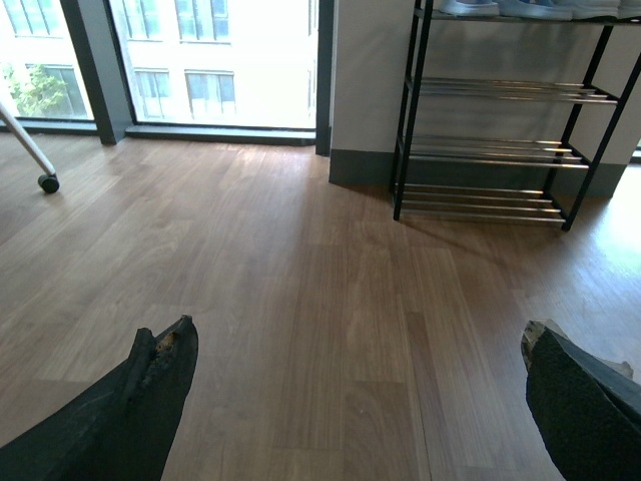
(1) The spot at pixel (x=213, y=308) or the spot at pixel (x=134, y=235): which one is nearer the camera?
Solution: The spot at pixel (x=213, y=308).
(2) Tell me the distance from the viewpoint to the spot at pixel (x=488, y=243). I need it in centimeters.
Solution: 104.4 centimetres.
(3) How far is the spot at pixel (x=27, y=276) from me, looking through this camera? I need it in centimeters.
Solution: 89.8 centimetres.
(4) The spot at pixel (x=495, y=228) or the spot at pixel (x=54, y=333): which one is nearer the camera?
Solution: The spot at pixel (x=54, y=333).
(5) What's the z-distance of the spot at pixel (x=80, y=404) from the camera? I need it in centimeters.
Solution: 6.6 centimetres.
